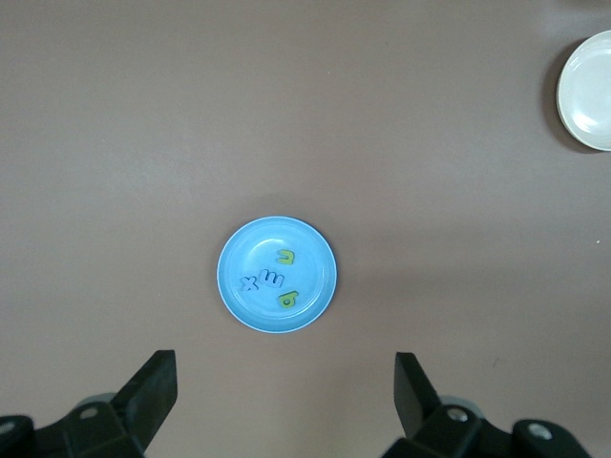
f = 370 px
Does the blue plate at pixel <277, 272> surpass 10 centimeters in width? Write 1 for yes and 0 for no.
1
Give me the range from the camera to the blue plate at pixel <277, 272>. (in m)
Approx. 0.641 meters
